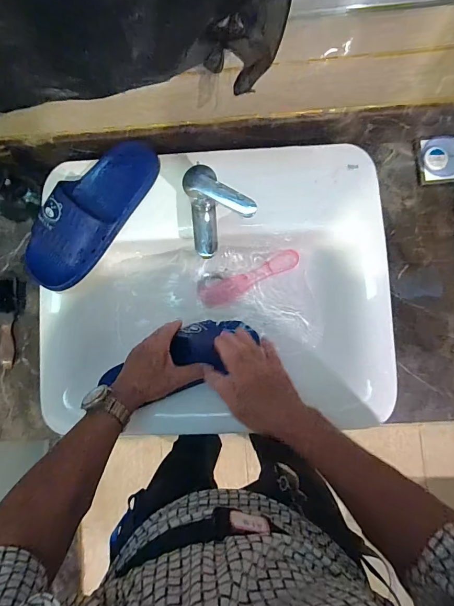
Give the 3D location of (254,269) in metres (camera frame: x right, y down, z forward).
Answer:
(0.049, -0.062, 0.685)

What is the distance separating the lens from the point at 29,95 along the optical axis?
0.407 m

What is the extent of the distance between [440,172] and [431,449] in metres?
1.088

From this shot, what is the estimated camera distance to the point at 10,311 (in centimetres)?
66.6

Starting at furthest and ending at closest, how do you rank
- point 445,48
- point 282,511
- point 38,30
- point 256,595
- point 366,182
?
point 366,182 → point 445,48 → point 282,511 → point 38,30 → point 256,595

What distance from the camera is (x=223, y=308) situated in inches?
25.83

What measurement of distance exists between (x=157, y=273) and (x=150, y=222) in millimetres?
89

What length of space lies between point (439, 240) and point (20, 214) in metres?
0.777

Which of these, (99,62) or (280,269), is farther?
(280,269)

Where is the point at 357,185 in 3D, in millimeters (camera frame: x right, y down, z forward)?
(208, -189, 599)

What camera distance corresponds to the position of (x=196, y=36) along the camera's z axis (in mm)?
339

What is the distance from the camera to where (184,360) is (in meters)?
0.558

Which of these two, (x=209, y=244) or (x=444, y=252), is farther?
(x=444, y=252)

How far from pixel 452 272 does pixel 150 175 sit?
561 millimetres

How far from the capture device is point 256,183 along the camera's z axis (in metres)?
0.641

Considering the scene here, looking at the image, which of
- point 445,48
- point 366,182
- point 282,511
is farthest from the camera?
point 366,182

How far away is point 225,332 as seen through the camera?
60.2 cm

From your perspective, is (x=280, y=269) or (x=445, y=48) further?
(x=280, y=269)

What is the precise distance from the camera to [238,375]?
519 mm

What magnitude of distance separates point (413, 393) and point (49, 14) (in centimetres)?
72.9

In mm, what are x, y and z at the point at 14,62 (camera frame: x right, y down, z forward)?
(-221, -250, 372)

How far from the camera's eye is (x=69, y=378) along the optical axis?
586 mm

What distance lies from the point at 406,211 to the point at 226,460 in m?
1.065
